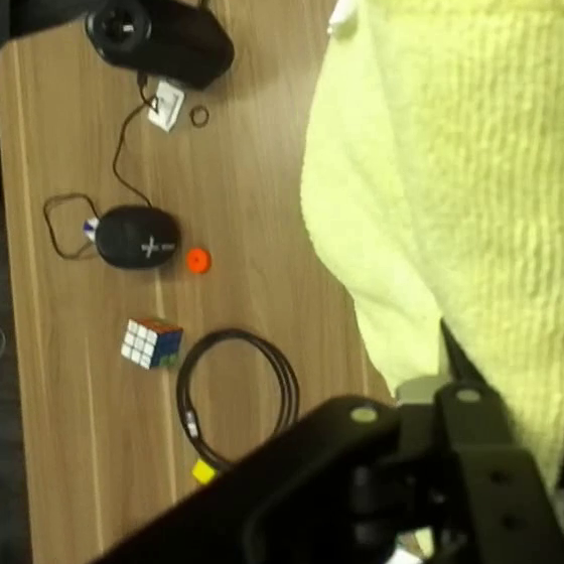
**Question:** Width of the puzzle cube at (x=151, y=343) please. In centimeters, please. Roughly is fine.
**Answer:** Roughly 8 centimeters.

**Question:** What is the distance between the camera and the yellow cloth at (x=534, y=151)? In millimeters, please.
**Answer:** Roughly 119 millimeters.

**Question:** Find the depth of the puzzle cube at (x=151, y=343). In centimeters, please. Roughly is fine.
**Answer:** Roughly 108 centimeters.

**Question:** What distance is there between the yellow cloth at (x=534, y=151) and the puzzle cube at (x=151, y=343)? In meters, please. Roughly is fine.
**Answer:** Roughly 1.03 meters.

